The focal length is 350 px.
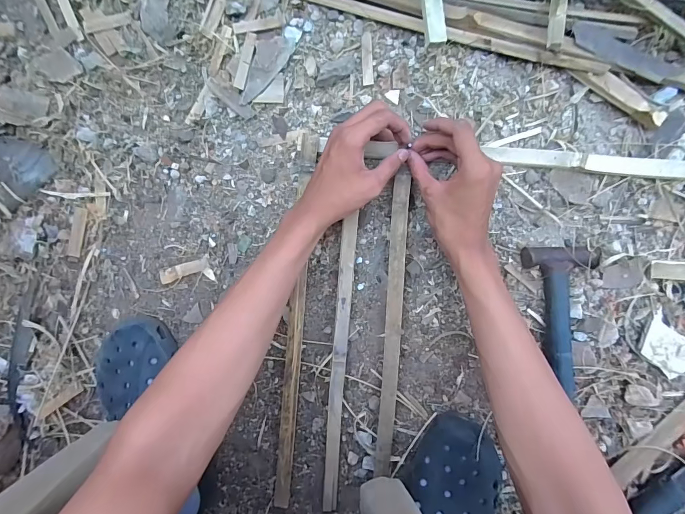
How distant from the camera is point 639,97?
406 millimetres

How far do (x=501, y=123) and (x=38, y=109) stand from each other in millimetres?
609

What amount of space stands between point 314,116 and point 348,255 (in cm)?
19.0

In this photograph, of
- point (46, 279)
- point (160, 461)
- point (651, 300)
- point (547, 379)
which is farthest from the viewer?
point (46, 279)

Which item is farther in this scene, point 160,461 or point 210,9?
point 210,9

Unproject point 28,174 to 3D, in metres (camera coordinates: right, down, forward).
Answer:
(-0.427, -0.113, 0.482)

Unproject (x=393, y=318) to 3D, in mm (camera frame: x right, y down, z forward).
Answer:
(64, 78, 451)

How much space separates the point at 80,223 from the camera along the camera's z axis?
0.490 meters

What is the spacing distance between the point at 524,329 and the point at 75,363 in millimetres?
584

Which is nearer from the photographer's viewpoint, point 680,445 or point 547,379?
point 547,379

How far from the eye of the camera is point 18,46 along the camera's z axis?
0.490m

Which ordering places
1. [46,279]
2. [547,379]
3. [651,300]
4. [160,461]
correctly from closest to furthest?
[160,461]
[547,379]
[651,300]
[46,279]

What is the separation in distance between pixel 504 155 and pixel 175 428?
44.8cm

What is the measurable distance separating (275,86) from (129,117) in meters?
0.212

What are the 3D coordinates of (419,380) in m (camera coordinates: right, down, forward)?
(0.104, 0.167, 0.479)

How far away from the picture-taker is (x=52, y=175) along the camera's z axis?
1.630ft

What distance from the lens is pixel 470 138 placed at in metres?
0.358

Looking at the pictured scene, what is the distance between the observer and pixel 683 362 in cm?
42.8

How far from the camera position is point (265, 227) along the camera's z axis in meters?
0.483

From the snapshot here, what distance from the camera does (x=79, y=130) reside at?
0.488 m

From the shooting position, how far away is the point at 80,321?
1.642 ft

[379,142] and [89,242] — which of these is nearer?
[379,142]

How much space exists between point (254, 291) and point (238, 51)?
1.067 feet
